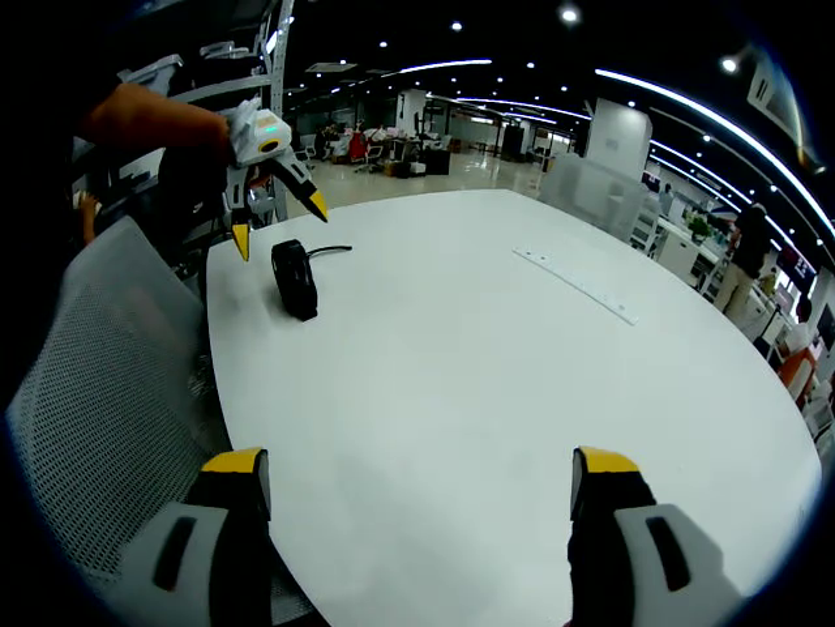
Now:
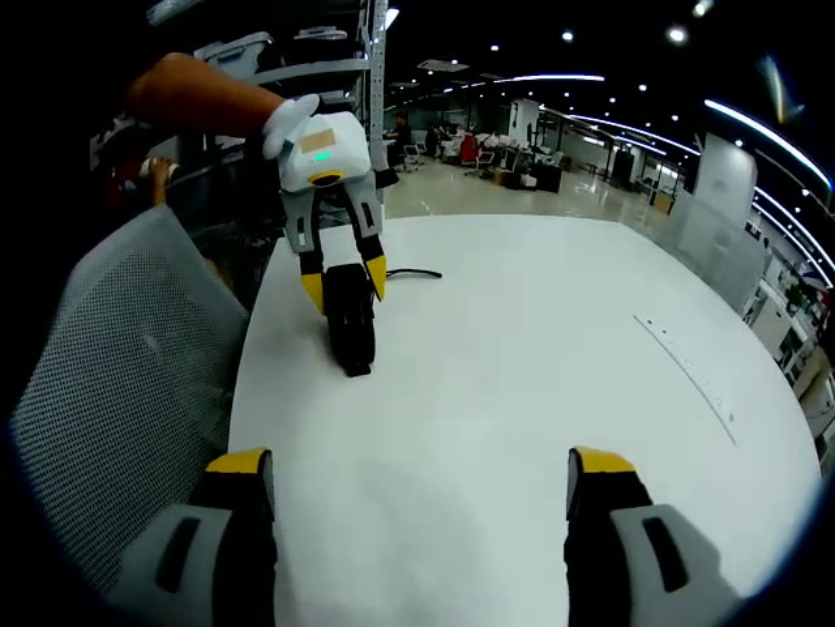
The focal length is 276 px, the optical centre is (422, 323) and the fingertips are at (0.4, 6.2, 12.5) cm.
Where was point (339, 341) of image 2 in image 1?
[289, 296]
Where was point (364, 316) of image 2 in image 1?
[308, 276]
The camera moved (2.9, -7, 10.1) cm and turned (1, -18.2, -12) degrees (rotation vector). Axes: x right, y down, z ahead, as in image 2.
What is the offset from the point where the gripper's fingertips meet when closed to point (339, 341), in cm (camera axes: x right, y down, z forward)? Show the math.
Match in image 1: (289, 296)
Lens distortion: too large to triangulate
Depth ≈ 26.0 cm
Right of the camera ≈ -8.0 cm
Down from the camera ≈ 1.8 cm
Offset = (right, down, depth) − fingertips = (-8.0, 1.8, 26.0) − (0.4, 6.2, 12.5) = (-8.4, -4.4, 13.5) cm
Between the fingers? no
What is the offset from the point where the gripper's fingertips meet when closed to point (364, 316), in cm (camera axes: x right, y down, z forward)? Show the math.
Match in image 1: (308, 276)
Lens distortion: too large to triangulate
Depth ≈ 25.4 cm
Right of the camera = (x − centre x) × depth ÷ focal length = (364 − 422) × 25.4 ÷ 276 = -5.3 cm
Down from the camera = (y − centre y) × depth ÷ focal length = (316 − 323) × 25.4 ÷ 276 = -0.6 cm
Offset = (right, down, depth) − fingertips = (-5.3, -0.6, 25.4) − (0.4, 6.2, 12.5) = (-5.7, -6.8, 12.9) cm
Between the fingers? no
